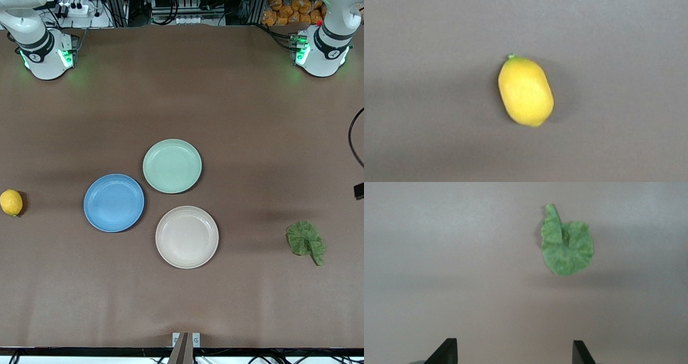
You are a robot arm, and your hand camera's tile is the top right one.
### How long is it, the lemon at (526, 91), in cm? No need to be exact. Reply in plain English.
Approximately 9 cm.

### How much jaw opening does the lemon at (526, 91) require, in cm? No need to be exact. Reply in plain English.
Probably around 6 cm.

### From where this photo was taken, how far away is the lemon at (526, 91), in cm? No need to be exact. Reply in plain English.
52 cm, roughly.

